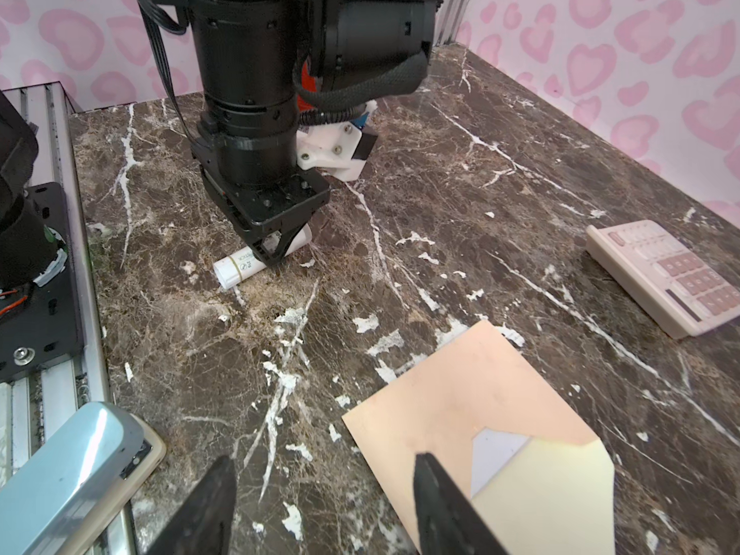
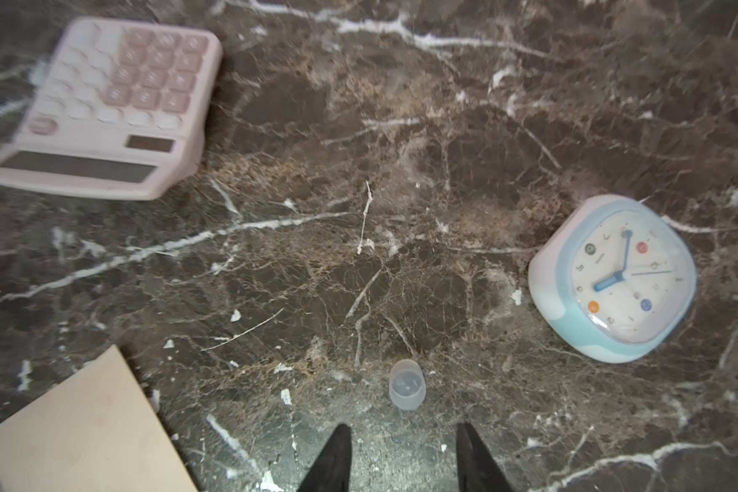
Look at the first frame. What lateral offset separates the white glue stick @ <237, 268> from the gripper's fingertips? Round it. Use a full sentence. Measured sideways from the fingers, the position of the white glue stick @ <237, 268> is 7 cm to the left.
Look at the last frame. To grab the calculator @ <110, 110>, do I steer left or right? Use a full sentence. Aligning the TCP with the calculator @ <110, 110> requires a shift to the left.
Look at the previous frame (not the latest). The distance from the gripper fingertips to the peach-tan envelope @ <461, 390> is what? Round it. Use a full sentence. The peach-tan envelope @ <461, 390> is located 22 cm from the end effector's fingertips.
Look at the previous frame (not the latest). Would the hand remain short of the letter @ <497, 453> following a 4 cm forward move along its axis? yes
